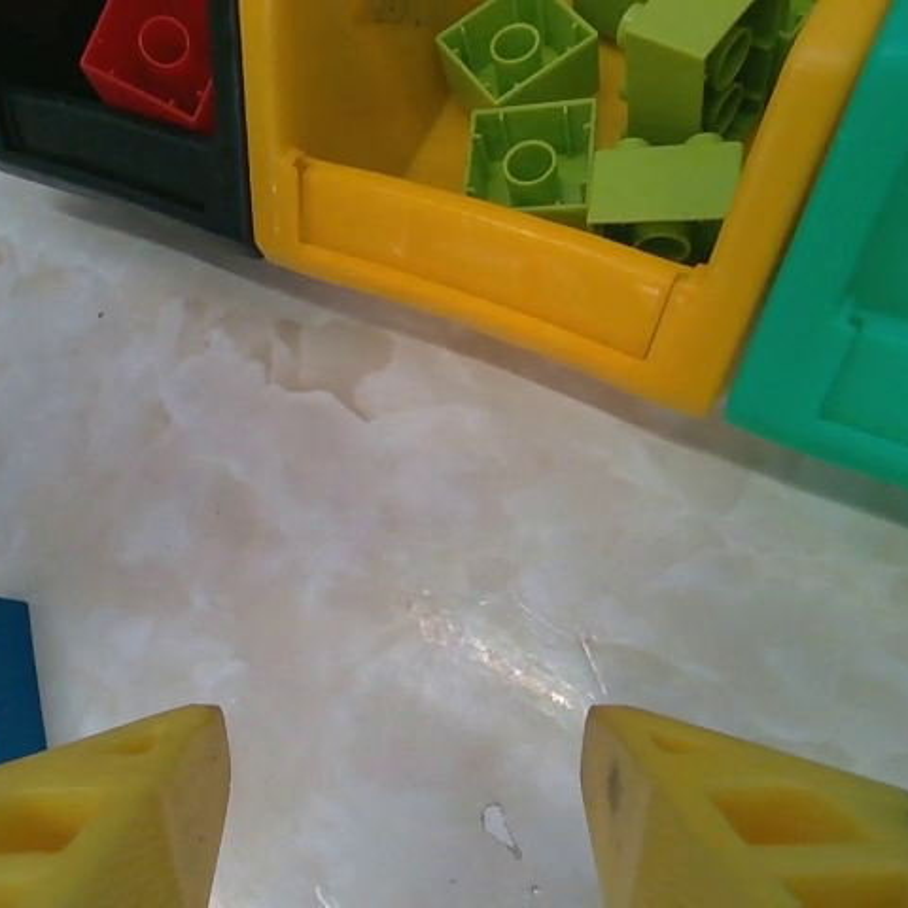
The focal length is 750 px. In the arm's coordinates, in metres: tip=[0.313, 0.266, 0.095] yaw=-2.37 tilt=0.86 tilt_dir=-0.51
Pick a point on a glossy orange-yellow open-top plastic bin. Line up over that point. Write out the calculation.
Glossy orange-yellow open-top plastic bin: pixel (356, 127)
Where the gripper would land: (521, 742)
Offset right in the picture ≈ -0.025 m
Offset up in the picture ≈ 0.147 m
Picture right, in the arm's axes = (cos(yaw), sin(yaw)) = (cos(-2.37), sin(-2.37)) = (-0.717, -0.697)
Picture up, in the arm's axes = (-sin(yaw), cos(yaw)) = (0.697, -0.717)
Move = offset right * picture right + offset up * picture up = -0.025 * (-0.717, -0.697) + 0.147 * (0.697, -0.717) = (0.120, -0.088) m
New position = tip + move = (0.313, 0.266) + (0.120, -0.088) = (0.433, 0.178) m
Distance to move = sqrt(0.120^2 + (-0.088)^2) = 0.149 m
Lined up before moving (within 0.02 m)? 0.149 >= 0.02, so no
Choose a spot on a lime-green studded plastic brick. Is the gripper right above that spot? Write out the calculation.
Lime-green studded plastic brick: pixel (517, 52)
Where the gripper would land: (521, 742)
Offset right in the picture ≈ 0.015 m
Offset up in the picture ≈ 0.176 m
Picture right, in the arm's axes = (cos(yaw), sin(yaw)) = (cos(-2.37), sin(-2.37)) = (-0.717, -0.697)
Picture up, in the arm's axes = (-sin(yaw), cos(yaw)) = (0.697, -0.717)
Move = offset right * picture right + offset up * picture up = 0.015 * (-0.717, -0.697) + 0.176 * (0.697, -0.717) = (0.112, -0.137) m
New position = tip + move = (0.313, 0.266) + (0.112, -0.137) = (0.425, 0.129) m
Distance to move = sqrt(0.112^2 + (-0.137)^2) = 0.177 m
Lined up (within 0.02 m)? 0.177 >= 0.02, so no
